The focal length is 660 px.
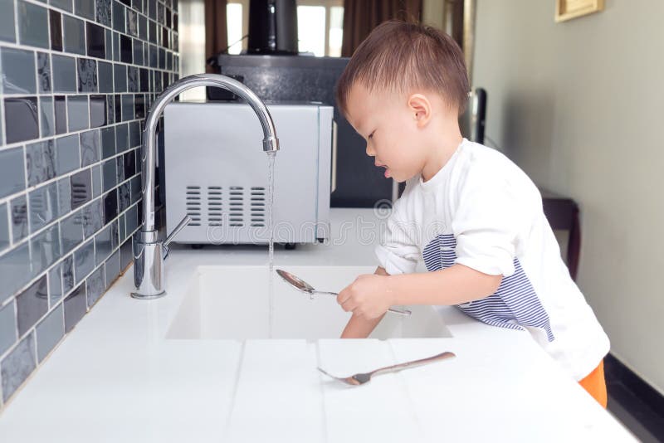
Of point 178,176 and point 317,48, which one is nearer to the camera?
point 178,176

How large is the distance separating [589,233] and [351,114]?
1710 mm

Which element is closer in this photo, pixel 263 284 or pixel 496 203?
pixel 496 203

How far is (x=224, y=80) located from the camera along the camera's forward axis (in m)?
0.96

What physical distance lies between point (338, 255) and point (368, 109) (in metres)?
0.44

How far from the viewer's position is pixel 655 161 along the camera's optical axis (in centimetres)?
193

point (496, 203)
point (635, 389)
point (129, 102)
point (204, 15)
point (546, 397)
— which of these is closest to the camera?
point (546, 397)

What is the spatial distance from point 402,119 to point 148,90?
638 millimetres

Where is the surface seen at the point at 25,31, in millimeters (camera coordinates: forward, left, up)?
(686, 317, 197)

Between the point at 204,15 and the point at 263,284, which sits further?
the point at 204,15

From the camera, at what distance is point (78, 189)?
853 millimetres

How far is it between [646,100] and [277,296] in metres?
1.38

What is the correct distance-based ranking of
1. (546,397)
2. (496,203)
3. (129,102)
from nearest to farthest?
(546,397), (496,203), (129,102)

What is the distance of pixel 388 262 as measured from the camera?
1.05 metres

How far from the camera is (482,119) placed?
3260 millimetres

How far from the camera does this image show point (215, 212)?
1.24 metres

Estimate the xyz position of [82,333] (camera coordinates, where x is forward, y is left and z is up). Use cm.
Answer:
(84, 31, -14)

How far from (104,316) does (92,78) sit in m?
0.33

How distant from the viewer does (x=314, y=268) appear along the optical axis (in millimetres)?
1224

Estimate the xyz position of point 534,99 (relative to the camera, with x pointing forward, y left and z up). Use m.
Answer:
(3.03, -0.92, 0.56)

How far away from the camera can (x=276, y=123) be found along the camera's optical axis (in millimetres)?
1224

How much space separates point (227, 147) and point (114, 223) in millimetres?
272

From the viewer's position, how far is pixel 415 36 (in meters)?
0.92
